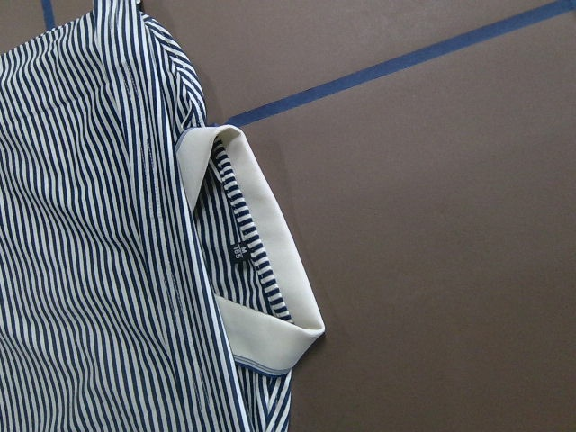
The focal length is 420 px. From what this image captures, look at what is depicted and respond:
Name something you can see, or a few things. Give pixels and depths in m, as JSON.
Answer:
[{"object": "collar", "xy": [262, 271], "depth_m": 0.290}]

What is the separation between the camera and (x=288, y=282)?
28.6 cm

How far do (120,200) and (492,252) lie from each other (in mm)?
268

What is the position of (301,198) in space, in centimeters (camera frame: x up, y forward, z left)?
(1.2, 30.3, -0.9)

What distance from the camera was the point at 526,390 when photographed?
0.256 m

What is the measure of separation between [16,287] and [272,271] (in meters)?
0.219

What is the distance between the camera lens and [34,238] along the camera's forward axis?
34.0cm

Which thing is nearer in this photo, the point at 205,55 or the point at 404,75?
the point at 404,75

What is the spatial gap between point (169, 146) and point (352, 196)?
0.137m

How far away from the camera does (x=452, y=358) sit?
0.878 feet

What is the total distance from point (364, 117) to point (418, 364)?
0.568ft

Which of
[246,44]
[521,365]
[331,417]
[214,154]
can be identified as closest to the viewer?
[521,365]

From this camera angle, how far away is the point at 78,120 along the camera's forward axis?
338 millimetres

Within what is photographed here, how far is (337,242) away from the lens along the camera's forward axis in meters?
0.293

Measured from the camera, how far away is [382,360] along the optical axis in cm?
27.7

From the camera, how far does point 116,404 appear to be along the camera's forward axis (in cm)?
30.5

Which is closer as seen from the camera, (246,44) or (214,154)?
(214,154)

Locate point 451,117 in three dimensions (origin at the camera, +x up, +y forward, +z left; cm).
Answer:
(6.7, 28.6, -11.2)
